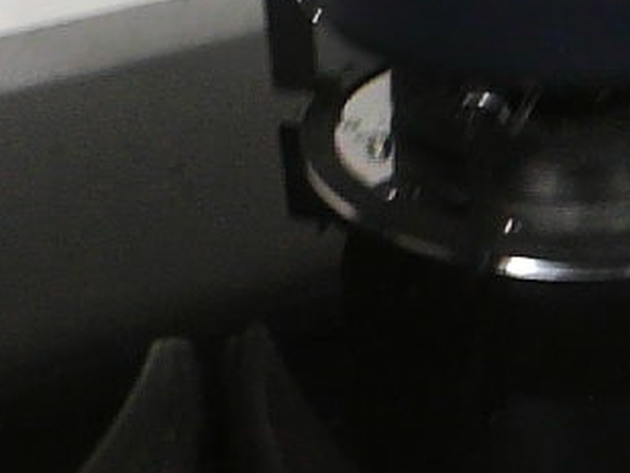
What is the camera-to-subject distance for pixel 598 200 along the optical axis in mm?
315

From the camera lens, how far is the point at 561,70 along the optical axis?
0.282 meters

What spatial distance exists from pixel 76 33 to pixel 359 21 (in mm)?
263

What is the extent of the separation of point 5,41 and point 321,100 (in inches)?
8.09

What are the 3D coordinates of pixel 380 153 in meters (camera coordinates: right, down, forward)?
(0.024, -0.031, 0.374)

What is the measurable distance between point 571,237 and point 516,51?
62 mm

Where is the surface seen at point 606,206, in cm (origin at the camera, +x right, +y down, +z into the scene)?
(8.7, -1.0, 31.5)

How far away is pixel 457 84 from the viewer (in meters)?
0.311

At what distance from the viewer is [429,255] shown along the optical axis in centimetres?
32.3

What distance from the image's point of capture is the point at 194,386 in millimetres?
100

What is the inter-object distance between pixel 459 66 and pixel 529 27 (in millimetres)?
24

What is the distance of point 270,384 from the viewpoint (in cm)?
10.2

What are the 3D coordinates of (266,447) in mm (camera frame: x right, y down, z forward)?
(-4, 18, 90)

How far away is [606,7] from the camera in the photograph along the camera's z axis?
26.9 cm

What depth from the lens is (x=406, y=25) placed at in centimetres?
29.5

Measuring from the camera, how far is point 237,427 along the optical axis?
9.6 cm
